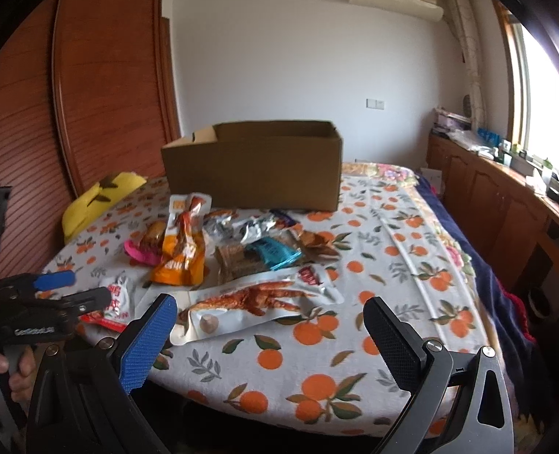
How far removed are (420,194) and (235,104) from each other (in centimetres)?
178.1

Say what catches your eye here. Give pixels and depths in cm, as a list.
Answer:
- orange packet (183, 259): 25.2 cm
- orange-print cloth (386, 245): 28.9 cm
- yellow cushion (101, 197): 59.9 cm
- wooden panel (105, 80): 59.8 cm
- open cardboard box (254, 168): 34.1 cm

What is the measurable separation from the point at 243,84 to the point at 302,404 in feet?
7.38

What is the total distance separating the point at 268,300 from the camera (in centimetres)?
20.0

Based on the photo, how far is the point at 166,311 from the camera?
93 millimetres

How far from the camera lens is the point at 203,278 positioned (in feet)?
0.82

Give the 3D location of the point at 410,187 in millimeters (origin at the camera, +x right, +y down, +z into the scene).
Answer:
(727, -220, 1084)

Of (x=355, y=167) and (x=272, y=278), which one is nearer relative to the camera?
(x=272, y=278)

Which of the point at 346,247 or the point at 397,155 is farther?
the point at 397,155

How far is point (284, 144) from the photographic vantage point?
0.31 meters

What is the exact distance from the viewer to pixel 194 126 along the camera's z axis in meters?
2.08

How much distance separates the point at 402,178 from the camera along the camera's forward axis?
1174 mm

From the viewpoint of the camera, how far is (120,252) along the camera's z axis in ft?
0.96

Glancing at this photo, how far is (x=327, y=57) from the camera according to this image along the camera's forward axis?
5.091 feet

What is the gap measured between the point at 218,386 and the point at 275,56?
7.283ft

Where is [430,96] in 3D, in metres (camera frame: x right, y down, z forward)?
(1.457, -1.245, 1.526)

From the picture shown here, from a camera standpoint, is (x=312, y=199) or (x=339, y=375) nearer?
(x=339, y=375)

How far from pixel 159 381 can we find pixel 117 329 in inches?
2.90
